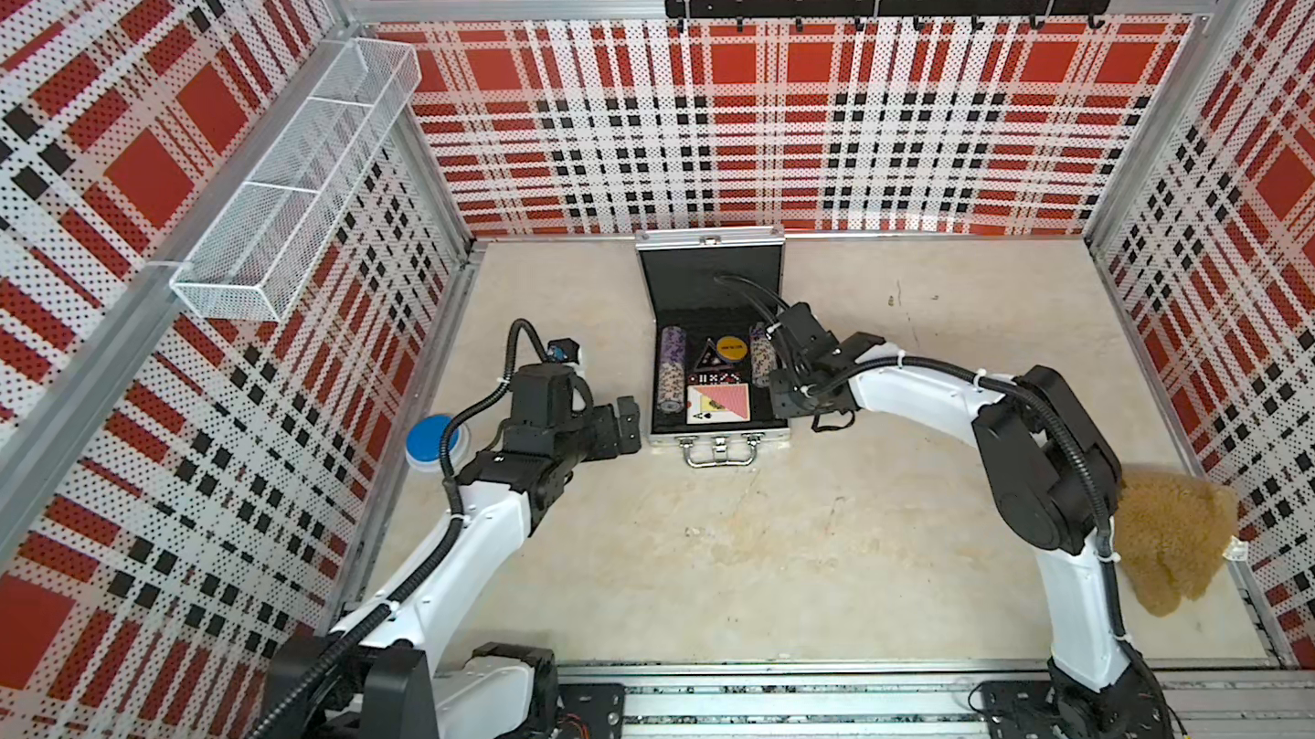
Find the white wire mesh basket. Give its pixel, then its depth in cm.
(255, 261), 69.3 cm
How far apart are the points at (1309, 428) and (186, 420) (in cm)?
124.2
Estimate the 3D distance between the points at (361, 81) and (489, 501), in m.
0.657
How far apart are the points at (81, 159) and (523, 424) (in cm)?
43.0
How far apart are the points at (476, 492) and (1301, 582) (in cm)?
96.2
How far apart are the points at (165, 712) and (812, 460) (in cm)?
74.4
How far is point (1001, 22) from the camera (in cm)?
95.8
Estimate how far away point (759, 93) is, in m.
1.053
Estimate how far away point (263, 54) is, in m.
0.778
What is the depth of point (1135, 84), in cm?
102.9
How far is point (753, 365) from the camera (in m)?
1.017
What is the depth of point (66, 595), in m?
0.553
